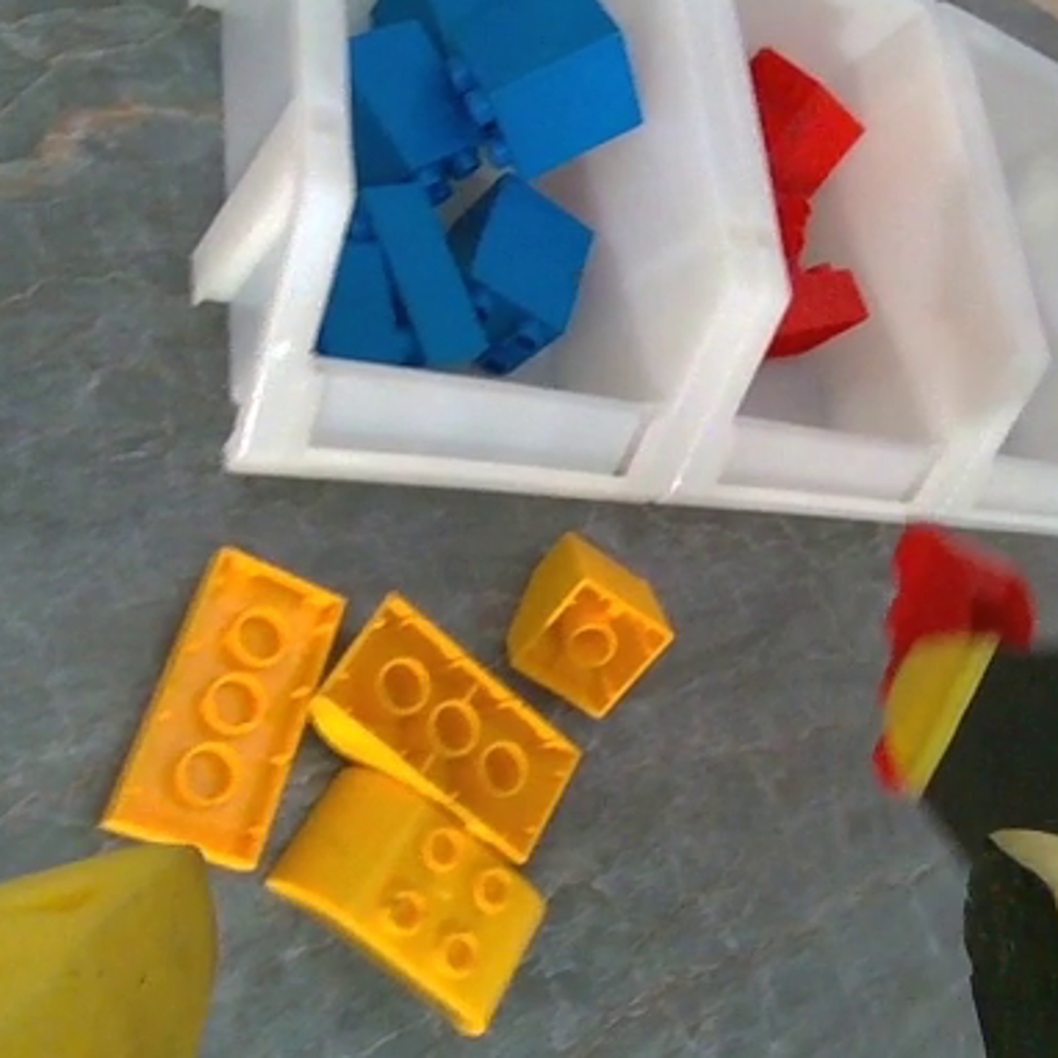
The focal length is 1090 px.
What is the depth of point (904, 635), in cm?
26.3
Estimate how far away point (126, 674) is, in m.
0.238
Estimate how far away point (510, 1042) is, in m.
0.264
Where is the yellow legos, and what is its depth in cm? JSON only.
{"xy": [391, 749], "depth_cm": 25.1}
